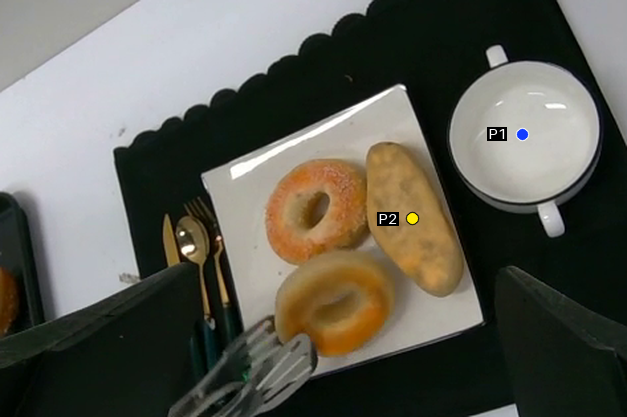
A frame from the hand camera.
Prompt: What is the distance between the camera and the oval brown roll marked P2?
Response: around 38.9 centimetres

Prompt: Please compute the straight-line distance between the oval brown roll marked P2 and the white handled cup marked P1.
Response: around 10.9 centimetres

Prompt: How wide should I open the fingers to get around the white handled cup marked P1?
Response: around 10.7 centimetres

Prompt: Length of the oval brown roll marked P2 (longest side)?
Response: around 12.8 centimetres

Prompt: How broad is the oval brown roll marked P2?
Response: around 5.8 centimetres

